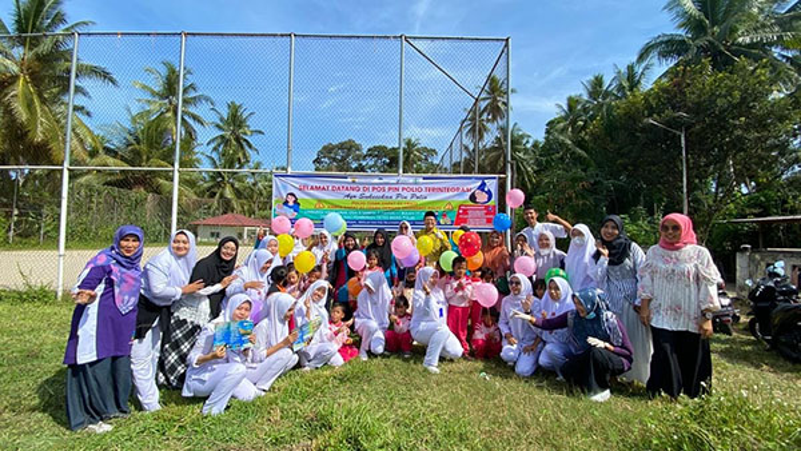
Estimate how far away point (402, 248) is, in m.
4.828
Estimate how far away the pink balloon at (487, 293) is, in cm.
443.0
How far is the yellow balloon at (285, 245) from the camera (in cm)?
493.4
